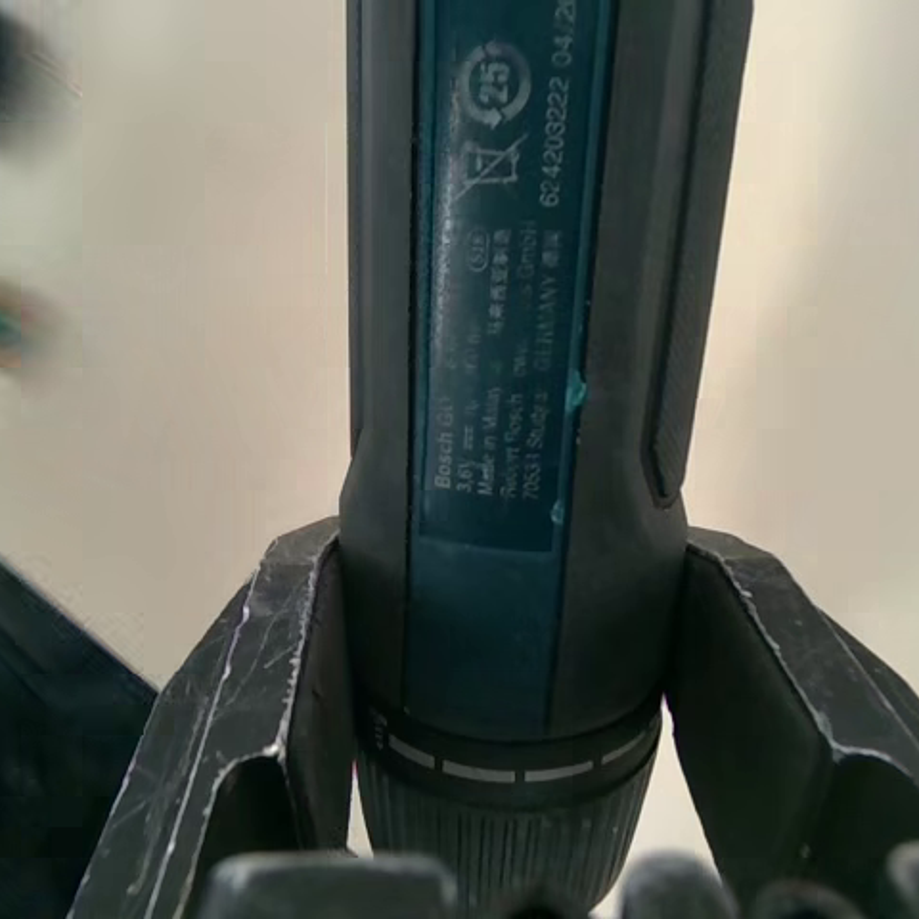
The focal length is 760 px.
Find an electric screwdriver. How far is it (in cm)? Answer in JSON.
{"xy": [540, 144], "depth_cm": 5.9}
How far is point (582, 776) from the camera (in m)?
0.079
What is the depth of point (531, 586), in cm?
7.0
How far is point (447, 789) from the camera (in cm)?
8.0
